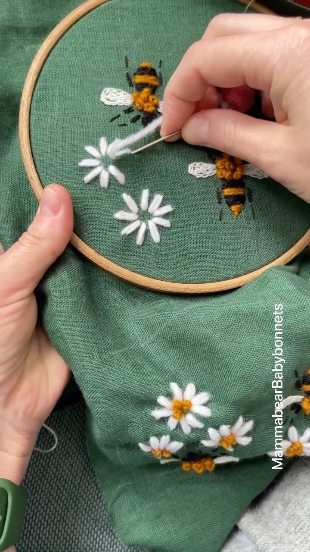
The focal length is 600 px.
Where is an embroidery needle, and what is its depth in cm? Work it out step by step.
Pixel: (155, 142)
Edge pixels: (131, 152), (180, 131)
Size in the image = √((180 − 131)² + (152 − 131)²) = 53 px
True size ≈ 2.9 cm
Distance from the camera = focal length × true size ÷ size in the image = 600 × 2.9 ÷ 53 = 32.8 cm
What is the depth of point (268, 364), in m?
0.31
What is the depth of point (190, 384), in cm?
31.9
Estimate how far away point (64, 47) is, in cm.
33.2
